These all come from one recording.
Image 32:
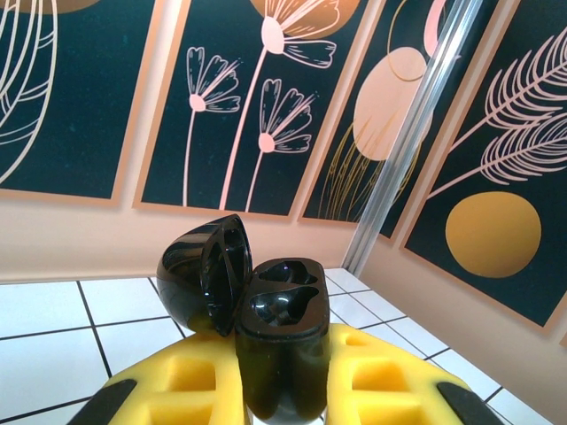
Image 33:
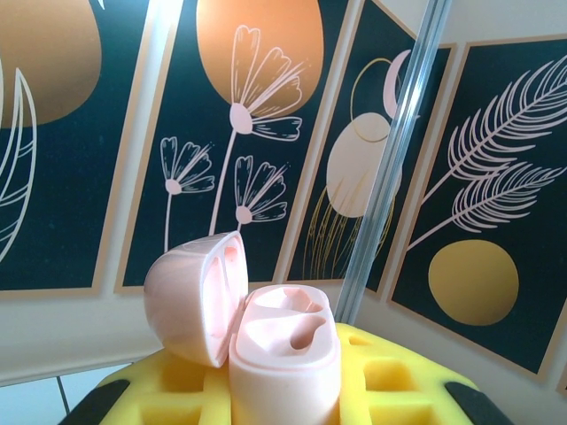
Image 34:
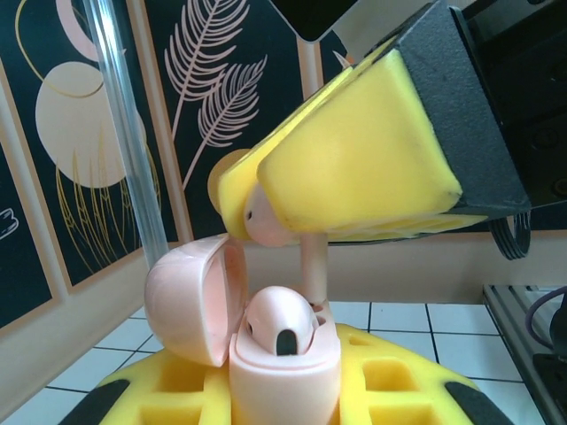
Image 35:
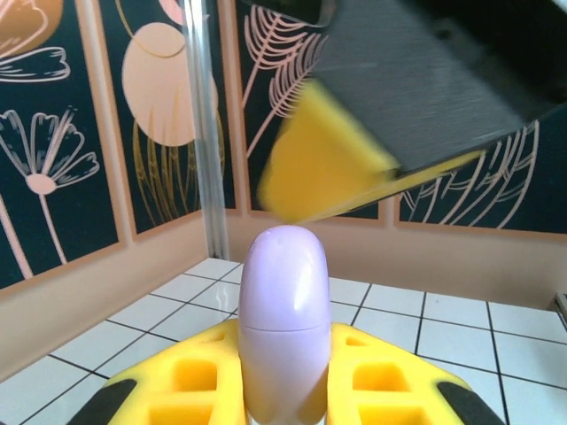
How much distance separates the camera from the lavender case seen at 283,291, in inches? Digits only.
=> 2.7
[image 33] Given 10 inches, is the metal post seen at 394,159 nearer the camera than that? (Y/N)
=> N
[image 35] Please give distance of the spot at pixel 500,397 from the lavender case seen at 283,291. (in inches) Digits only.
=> 18.2
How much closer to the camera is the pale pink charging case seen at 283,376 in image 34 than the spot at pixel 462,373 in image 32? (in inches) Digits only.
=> 21.7
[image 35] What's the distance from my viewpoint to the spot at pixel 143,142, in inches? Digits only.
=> 27.6
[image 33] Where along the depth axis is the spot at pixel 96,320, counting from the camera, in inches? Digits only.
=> 20.4
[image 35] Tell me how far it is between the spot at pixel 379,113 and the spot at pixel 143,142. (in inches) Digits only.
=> 27.4
